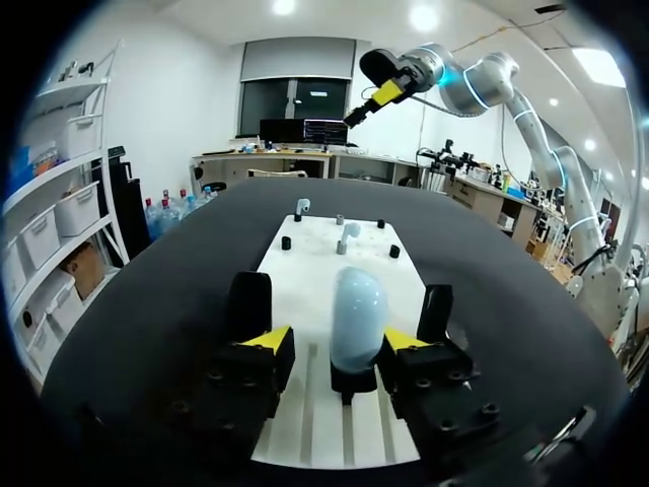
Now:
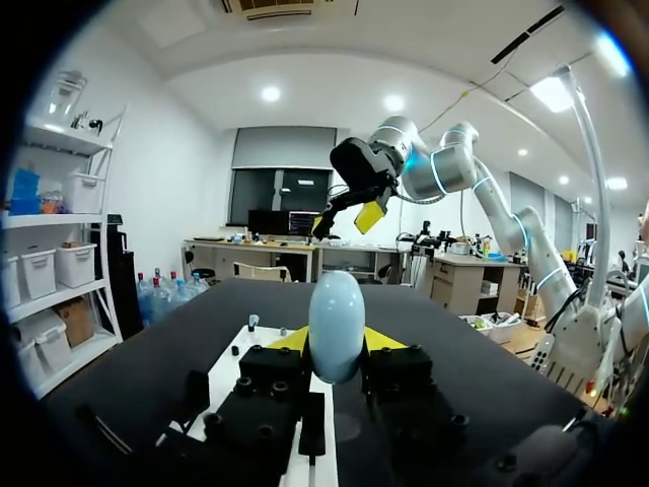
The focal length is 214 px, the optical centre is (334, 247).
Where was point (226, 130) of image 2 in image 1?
[232, 45]
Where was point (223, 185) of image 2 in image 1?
[231, 98]
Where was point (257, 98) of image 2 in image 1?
[267, 13]
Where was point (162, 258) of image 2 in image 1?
[170, 178]
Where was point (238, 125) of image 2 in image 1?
[246, 39]
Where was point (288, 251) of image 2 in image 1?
[304, 157]
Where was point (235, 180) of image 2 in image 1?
[244, 92]
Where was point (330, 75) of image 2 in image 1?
out of view
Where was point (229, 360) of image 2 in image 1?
[279, 257]
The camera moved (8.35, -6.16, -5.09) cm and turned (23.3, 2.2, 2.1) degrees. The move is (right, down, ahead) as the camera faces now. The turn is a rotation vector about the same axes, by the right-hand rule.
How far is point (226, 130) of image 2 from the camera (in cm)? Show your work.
Match in image 1: (232, 45)
Lens distortion: too large to triangulate
Estimated depth ≈ 271.8 cm
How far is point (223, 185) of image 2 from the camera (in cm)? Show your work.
Match in image 1: (231, 98)
Lens distortion: too large to triangulate
Estimated depth ≈ 277.4 cm
